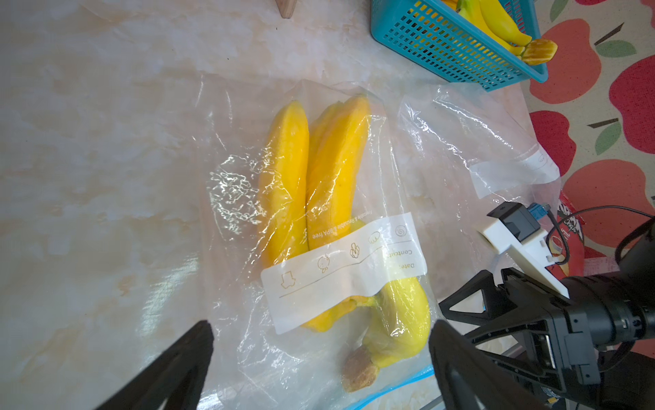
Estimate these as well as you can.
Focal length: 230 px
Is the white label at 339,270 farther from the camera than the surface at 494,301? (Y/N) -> N.
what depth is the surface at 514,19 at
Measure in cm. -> ~46.9 cm.
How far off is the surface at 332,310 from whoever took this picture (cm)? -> ~17.5 cm.
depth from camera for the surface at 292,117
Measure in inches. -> ~7.2 in.
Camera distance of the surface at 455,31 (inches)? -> ~13.6 in.
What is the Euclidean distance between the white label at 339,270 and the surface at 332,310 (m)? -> ~0.033 m.
